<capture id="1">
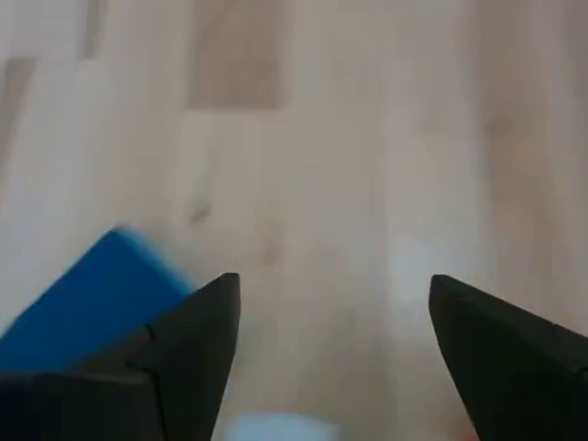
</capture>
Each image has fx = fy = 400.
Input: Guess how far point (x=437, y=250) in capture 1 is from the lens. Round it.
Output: About 17 cm.
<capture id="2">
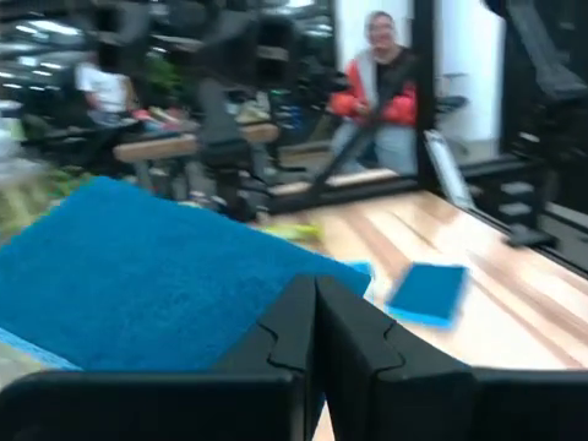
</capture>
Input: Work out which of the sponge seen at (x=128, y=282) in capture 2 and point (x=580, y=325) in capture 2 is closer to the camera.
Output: The sponge seen at (x=128, y=282) in capture 2.
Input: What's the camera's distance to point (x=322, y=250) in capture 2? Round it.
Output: About 55 cm.
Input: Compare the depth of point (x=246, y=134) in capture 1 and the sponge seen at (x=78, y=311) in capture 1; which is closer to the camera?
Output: The sponge seen at (x=78, y=311) in capture 1.
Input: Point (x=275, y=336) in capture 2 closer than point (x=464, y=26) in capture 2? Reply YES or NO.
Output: YES.
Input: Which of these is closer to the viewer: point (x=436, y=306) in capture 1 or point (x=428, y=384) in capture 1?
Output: Point (x=436, y=306) in capture 1.
